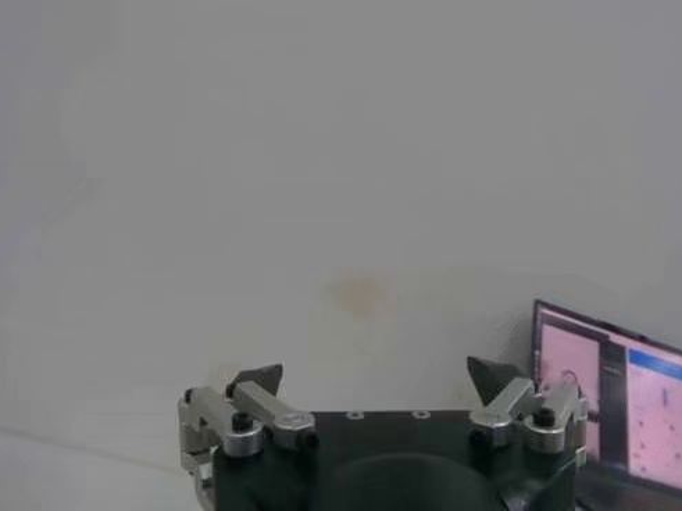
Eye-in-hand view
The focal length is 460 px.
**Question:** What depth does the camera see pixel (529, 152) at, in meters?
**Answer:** The z-distance from the camera to pixel (529, 152) is 0.761 meters.

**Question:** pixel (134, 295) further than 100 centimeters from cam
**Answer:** no

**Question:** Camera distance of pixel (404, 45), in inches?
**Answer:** The distance from the camera to pixel (404, 45) is 28.6 inches.

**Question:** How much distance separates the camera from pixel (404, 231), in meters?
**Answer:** The distance from the camera to pixel (404, 231) is 0.719 meters.

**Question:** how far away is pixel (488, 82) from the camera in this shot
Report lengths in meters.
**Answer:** The distance between the lens and pixel (488, 82) is 0.751 meters.

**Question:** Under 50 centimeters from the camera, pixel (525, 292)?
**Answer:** no

